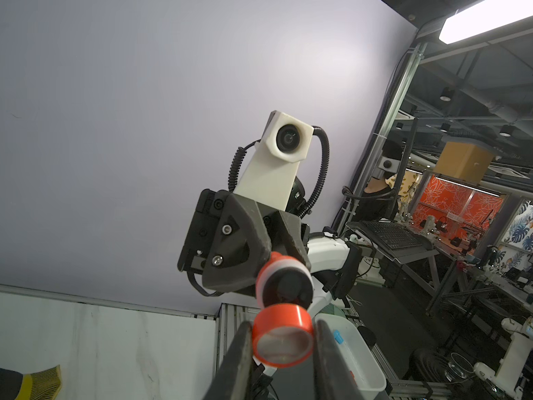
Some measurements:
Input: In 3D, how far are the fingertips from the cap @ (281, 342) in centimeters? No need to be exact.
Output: 1 cm.
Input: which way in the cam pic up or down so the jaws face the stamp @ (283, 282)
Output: Up.
